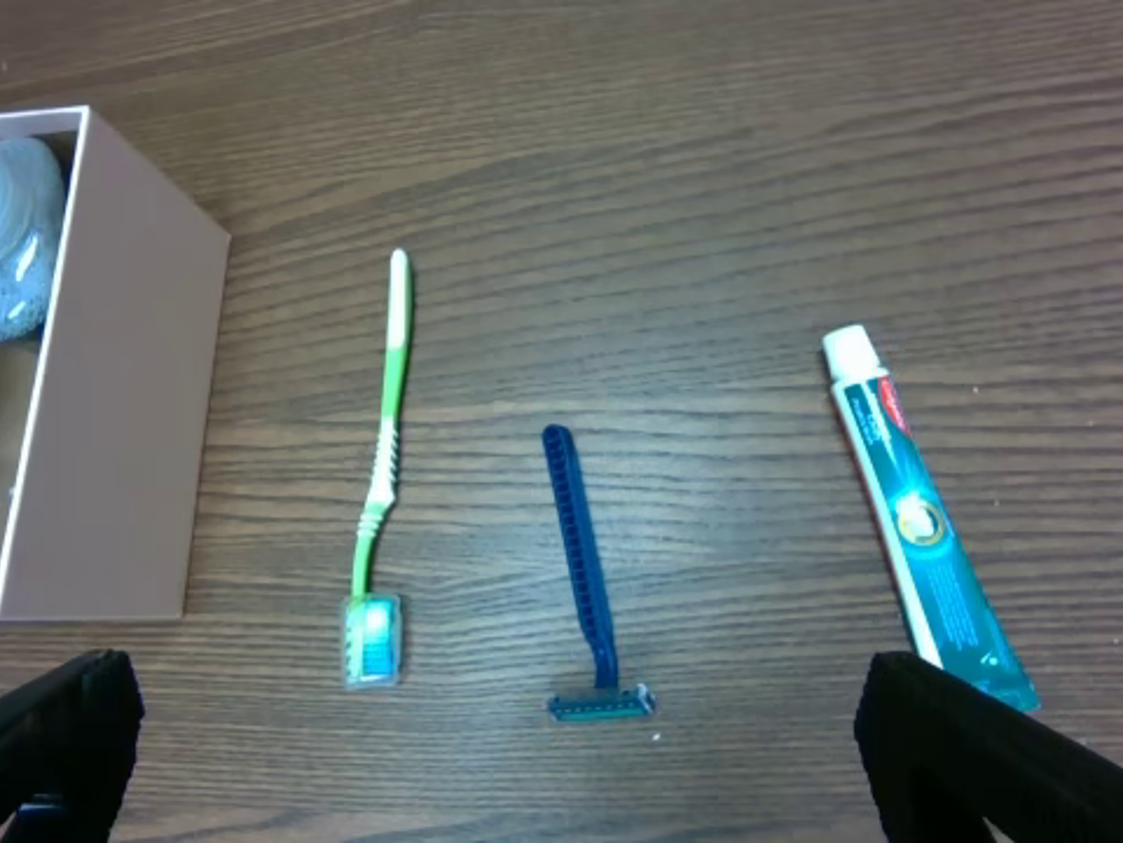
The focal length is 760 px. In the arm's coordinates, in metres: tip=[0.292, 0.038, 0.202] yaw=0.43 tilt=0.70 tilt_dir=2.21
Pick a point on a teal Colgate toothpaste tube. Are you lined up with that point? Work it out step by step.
Teal Colgate toothpaste tube: pixel (958, 640)
Spot straight below the gripper: (580, 641)
Error right in the picture ~ 0.132 m
Error up in the picture ~ 0.001 m
Picture right, in the arm's axes = (cos(yaw), sin(yaw)) = (cos(0.43), sin(0.43)) = (0.909, 0.417)
Picture up, in the arm's axes = (-sin(yaw), cos(yaw)) = (-0.417, 0.909)
Move = error right * picture right + error up * picture up = 0.132 * (0.909, 0.417) + 0.001 * (-0.417, 0.909) = (0.120, 0.056) m
New position = tip + move = (0.292, 0.038) + (0.120, 0.056) = (0.412, 0.094) m
Distance to move = sqrt(0.120**2 + 0.056**2) = 0.132 m
Lined up (within 0.02 m)? 0.132 >= 0.02, so no
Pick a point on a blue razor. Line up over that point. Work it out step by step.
Blue razor: pixel (611, 703)
Spot straight below the gripper: (580, 641)
Error right in the picture ~ 0.012 m
Error up in the picture ~ -0.023 m
Picture right, in the arm's axes = (cos(yaw), sin(yaw)) = (cos(0.43), sin(0.43)) = (0.909, 0.417)
Picture up, in the arm's axes = (-sin(yaw), cos(yaw)) = (-0.417, 0.909)
Move = error right * picture right + error up * picture up = 0.012 * (0.909, 0.417) + (-0.023) * (-0.417, 0.909) = (0.020, -0.016) m
New position = tip + move = (0.292, 0.038) + (0.020, -0.016) = (0.312, 0.022) m
Distance to move = sqrt(0.020**2 + (-0.016)**2) = 0.026 m
Lined up to begin with (within 0.02 m)? 0.026 >= 0.02, so no
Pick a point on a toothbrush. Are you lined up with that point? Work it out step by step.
Toothbrush: pixel (370, 610)
Spot straight below the gripper: (580, 641)
Error right in the picture ~ -0.082 m
Error up in the picture ~ 0.010 m
Picture right, in the arm's axes = (cos(yaw), sin(yaw)) = (cos(0.43), sin(0.43)) = (0.909, 0.417)
Picture up, in the arm's axes = (-sin(yaw), cos(yaw)) = (-0.417, 0.909)
Move = error right * picture right + error up * picture up = -0.082 * (0.909, 0.417) + 0.010 * (-0.417, 0.909) = (-0.079, -0.025) m
New position = tip + move = (0.292, 0.038) + (-0.079, -0.025) = (0.213, 0.013) m
Distance to move = sqrt((-0.079)**2 + (-0.025)**2) = 0.083 m
Lined up (within 0.02 m)? 0.083 >= 0.02, so no
